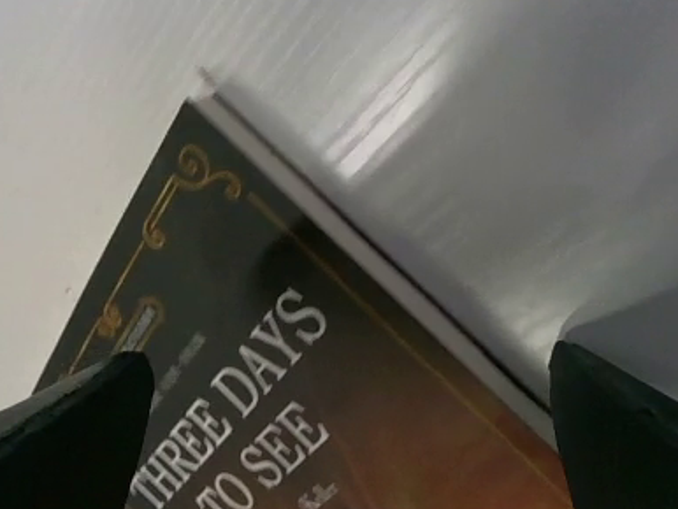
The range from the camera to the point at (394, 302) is 15.5 centimeters.
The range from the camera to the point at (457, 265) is 15.1 centimeters.
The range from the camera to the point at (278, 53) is 15.2 centimeters.
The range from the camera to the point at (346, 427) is 17.8 centimeters.
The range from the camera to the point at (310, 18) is 14.5 centimeters.
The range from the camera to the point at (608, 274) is 13.5 centimeters.
